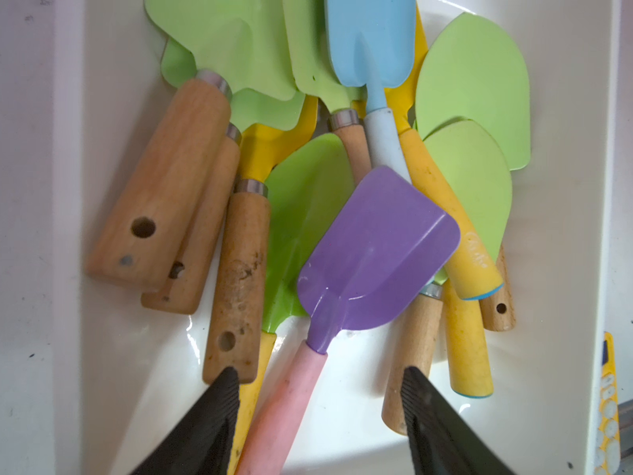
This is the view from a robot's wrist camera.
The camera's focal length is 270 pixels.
1. Taking depth into account, what's the distance between the storage box at <555, 247> and the purple shovel at <378, 247>?
12.0 centimetres.
2. What depth does the camera see the storage box at <555, 247> at?
16.3 centimetres.
3. Tell me the distance from the camera to the surface at <332, 365>.
17.6 centimetres.
4. How far off is the surface at <567, 133> from the surface at <193, 373>?
26.1 centimetres.
5. Give me the direct distance from the surface at <258, 69> to the surface at <622, 147>.
33.8 centimetres.
6. Range to the purple shovel at <378, 247>?
13.5 centimetres.
7. Next, the distance between the surface at <320, 156> and the surface at <332, 365>.
12.5 centimetres.
8. Find the depth of the surface at <193, 373>.
15.5 centimetres.
